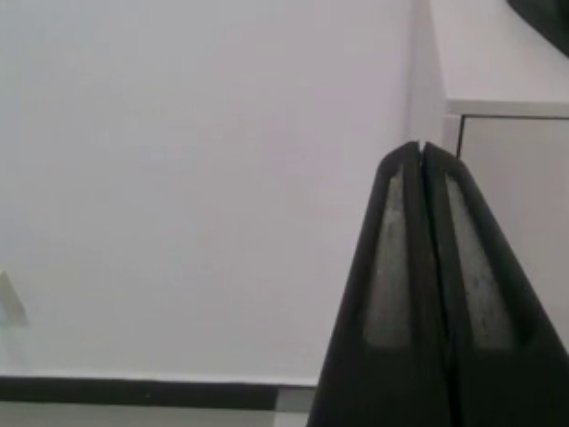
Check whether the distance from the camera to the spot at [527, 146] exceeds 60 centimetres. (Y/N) N.
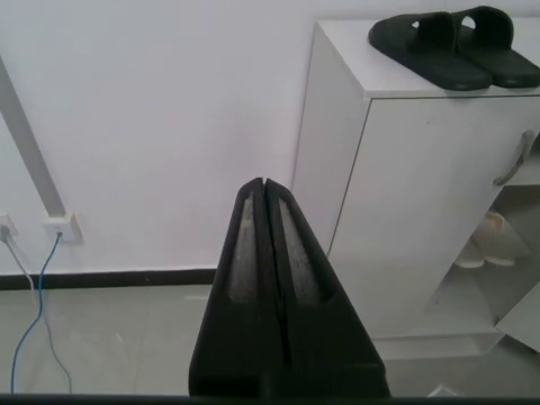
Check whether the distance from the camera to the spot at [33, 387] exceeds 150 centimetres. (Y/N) N.
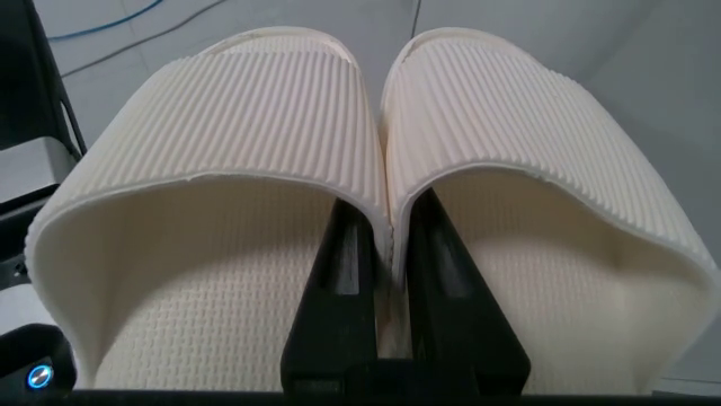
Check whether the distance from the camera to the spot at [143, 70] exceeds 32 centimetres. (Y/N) Y.
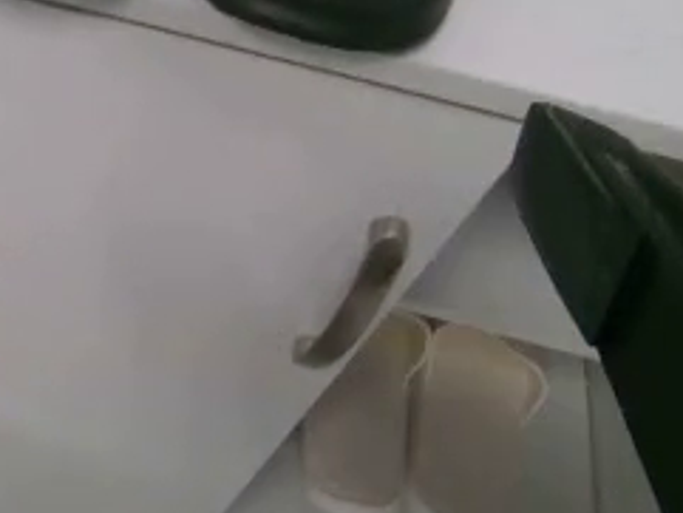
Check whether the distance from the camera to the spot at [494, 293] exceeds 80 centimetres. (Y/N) N.
